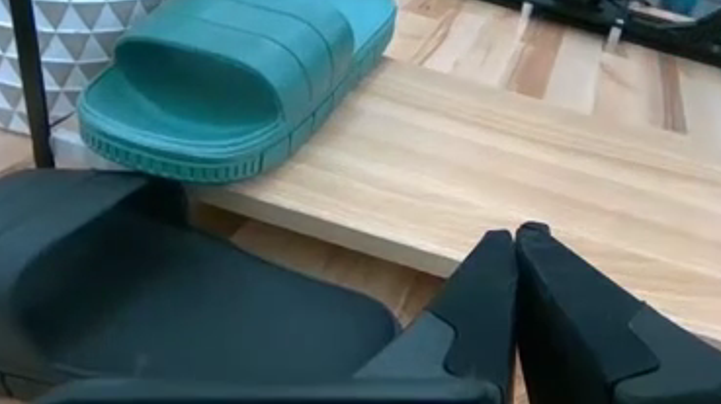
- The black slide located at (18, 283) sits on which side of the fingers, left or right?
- I'd say left.
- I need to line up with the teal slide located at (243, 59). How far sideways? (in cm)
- 10.9 cm to the left or so.
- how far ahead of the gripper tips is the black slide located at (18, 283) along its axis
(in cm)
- I'd say 8.4 cm.
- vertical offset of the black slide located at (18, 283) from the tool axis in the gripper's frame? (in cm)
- The gripper should go 5.9 cm down.
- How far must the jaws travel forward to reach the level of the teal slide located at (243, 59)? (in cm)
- Still 19.6 cm.
